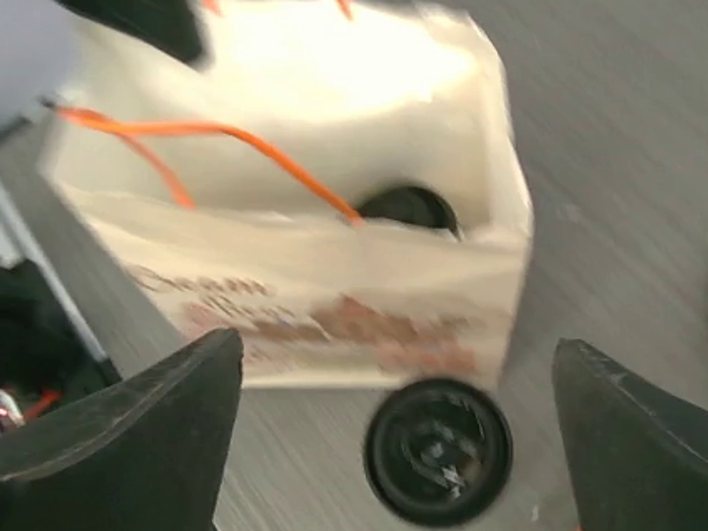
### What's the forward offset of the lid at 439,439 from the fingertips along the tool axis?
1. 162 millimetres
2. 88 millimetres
2

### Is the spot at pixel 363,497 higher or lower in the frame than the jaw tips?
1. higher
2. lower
2

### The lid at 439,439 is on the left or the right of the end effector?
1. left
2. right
2

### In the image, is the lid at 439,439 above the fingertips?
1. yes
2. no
2

